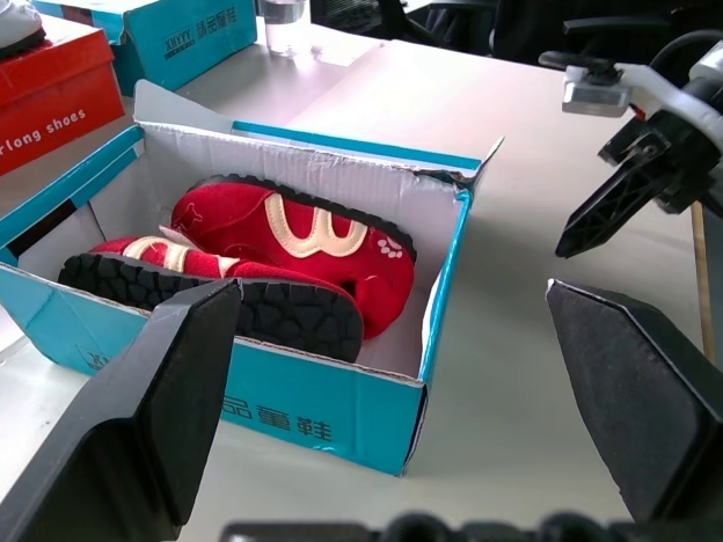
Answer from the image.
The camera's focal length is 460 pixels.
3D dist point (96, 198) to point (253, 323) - 13.9 cm
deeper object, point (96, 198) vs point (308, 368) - Point (96, 198)
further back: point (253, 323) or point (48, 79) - Point (48, 79)
